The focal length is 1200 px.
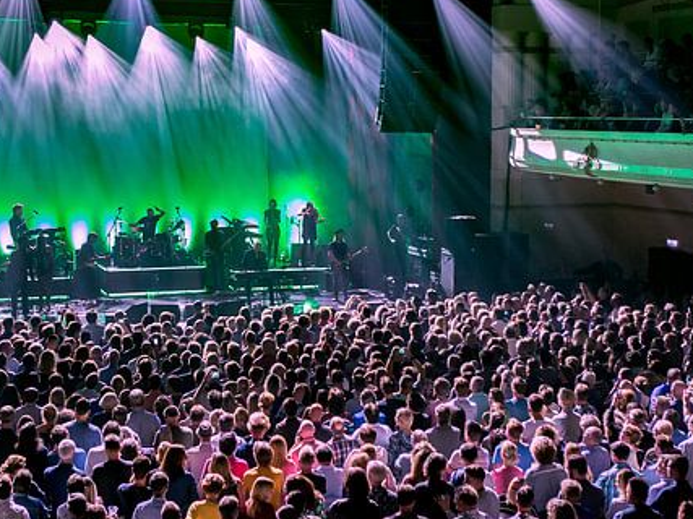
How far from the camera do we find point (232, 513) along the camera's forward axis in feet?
23.8

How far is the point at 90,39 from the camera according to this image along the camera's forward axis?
25.4 metres

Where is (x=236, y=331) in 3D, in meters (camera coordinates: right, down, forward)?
(-1.38, 0.90, 15.04)

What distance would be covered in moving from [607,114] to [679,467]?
1364 centimetres

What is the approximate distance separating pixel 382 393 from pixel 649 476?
117 inches

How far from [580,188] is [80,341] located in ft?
43.5

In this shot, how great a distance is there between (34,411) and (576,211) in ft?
52.1

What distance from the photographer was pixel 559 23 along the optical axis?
2460 centimetres

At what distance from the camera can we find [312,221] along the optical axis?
25646 millimetres

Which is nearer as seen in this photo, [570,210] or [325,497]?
[325,497]

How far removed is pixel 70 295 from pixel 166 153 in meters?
5.45

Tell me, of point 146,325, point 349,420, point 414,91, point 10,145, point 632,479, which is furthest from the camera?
point 10,145

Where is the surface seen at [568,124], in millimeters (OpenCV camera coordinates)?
(4093, -2495, 21977)

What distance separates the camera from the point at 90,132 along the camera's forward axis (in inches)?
1048

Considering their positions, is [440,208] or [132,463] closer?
[132,463]

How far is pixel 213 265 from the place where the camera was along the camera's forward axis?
2331 centimetres

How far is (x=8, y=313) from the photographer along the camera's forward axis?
70.4 feet

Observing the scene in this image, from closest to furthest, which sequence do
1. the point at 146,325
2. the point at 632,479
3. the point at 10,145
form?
the point at 632,479 → the point at 146,325 → the point at 10,145

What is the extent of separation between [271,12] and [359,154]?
3873 millimetres

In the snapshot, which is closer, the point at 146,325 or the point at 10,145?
the point at 146,325

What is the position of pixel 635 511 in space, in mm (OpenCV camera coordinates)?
(1788, 1561, 7434)

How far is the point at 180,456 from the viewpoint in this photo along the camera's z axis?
8.19 meters

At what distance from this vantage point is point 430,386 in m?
12.1
